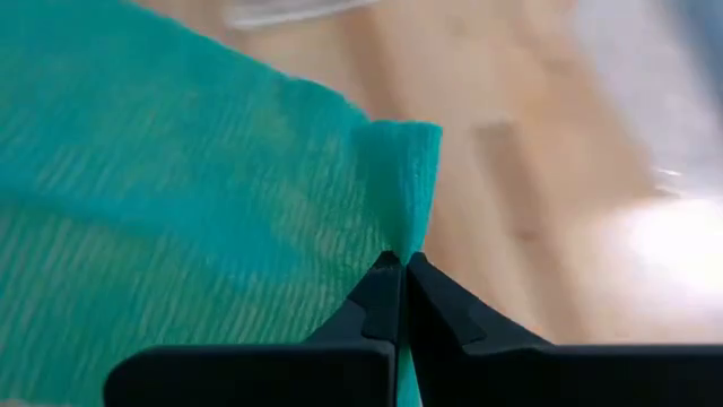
Q1. From this vantage point, how far off is the green bandage at (x=171, y=204)? Use inches.
A1. 9.4 inches, roughly.

Q2. From this vantage point, how far off is the spot at pixel (x=612, y=180)? Use inches.
A2. 13.5 inches, roughly.

Q3. From this vantage point, how far off is the spot at pixel (x=365, y=31)? Use inches.
A3. 12.2 inches, roughly.

Q4. From this vantage point, how far off is the spot at pixel (x=93, y=74)? Use inches.
A4. 9.7 inches, roughly.

